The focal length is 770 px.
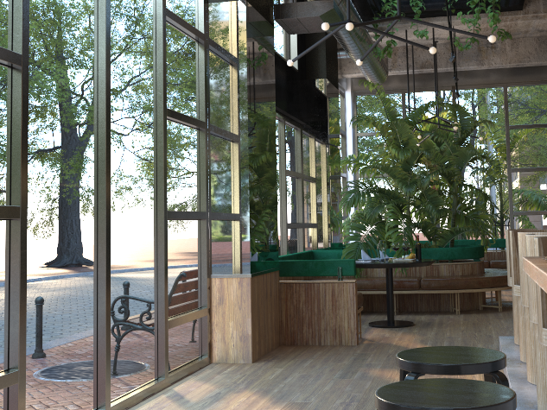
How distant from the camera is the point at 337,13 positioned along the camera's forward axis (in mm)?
7939

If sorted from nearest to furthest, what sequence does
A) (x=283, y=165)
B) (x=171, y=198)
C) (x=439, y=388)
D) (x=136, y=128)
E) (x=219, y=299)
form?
1. (x=439, y=388)
2. (x=136, y=128)
3. (x=171, y=198)
4. (x=219, y=299)
5. (x=283, y=165)

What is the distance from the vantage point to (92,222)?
5.02 m

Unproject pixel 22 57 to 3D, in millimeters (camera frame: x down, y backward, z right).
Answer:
(-796, -4156, -1349)

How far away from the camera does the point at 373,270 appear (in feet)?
34.4

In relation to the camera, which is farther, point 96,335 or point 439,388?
point 96,335

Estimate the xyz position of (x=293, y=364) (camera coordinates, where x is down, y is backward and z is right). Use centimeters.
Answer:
(138, -674, 18)

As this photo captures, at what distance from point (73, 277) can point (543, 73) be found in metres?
11.5

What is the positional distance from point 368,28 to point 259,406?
311cm

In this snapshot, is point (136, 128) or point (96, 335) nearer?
point (96, 335)

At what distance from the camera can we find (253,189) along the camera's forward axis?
7.06m

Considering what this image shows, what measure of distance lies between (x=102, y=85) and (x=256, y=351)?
3.01 m

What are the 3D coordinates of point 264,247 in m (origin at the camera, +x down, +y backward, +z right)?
(0.40, -7.39, -0.08)

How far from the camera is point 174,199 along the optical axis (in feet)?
20.9

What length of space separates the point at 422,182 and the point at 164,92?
5.32m

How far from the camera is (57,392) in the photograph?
4590 millimetres

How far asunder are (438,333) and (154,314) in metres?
3.58

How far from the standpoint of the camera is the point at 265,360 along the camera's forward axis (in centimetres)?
700

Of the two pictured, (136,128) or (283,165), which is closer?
(136,128)

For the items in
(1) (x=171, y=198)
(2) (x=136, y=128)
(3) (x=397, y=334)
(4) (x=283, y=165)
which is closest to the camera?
(2) (x=136, y=128)

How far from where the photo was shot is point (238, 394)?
5623 mm

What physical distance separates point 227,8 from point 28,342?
150 inches

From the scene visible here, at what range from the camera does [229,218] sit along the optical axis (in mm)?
6957
